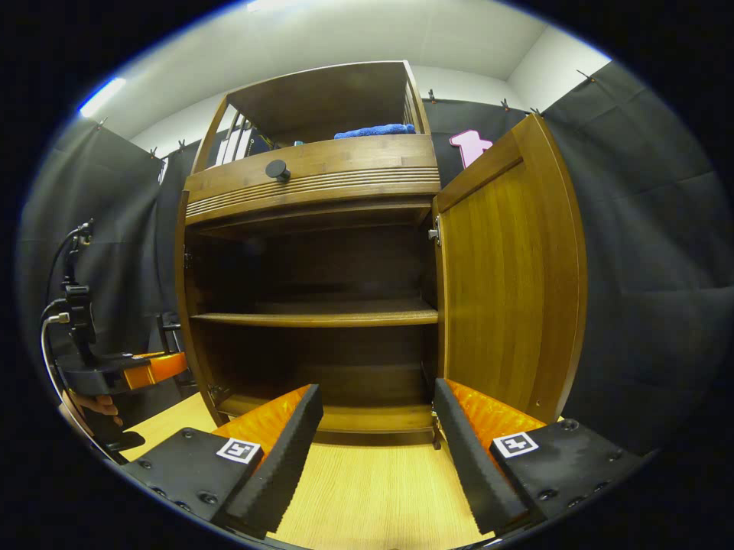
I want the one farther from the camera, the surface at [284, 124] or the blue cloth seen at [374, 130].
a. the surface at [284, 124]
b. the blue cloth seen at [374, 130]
a
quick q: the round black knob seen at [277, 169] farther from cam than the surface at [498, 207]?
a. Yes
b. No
a
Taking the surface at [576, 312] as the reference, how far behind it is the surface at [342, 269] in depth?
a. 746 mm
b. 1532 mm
a
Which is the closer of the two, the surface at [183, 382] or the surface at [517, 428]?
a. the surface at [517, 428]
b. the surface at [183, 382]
a
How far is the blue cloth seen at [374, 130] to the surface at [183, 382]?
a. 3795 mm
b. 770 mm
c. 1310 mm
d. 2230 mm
c
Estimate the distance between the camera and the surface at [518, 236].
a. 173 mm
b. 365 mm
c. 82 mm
a
